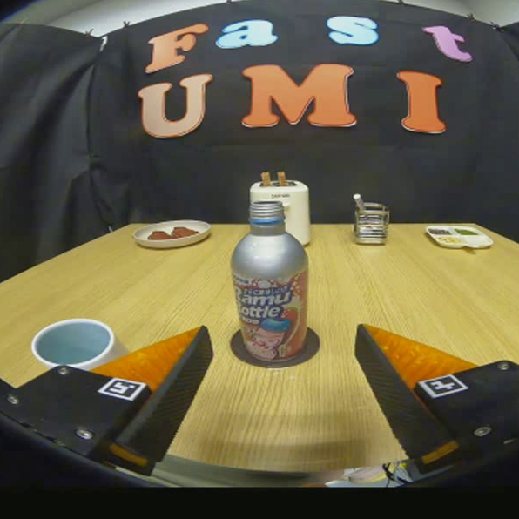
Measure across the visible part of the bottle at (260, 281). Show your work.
True size ≈ 6.7 cm
Endpoints: (232, 281), (307, 281)
Apparent size = 307 - 232 = 75 px
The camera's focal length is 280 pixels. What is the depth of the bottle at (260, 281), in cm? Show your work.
Depth = focal length × true size / apparent size = 280 × 6.7 / 75 = 25.0 cm
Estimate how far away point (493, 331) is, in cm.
26.2
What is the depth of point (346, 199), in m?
0.91
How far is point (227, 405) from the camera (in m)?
0.20
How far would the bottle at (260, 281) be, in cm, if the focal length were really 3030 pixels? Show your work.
Depth = focal length × true size / apparent size = 3030 × 6.7 / 75 = 270.7 cm
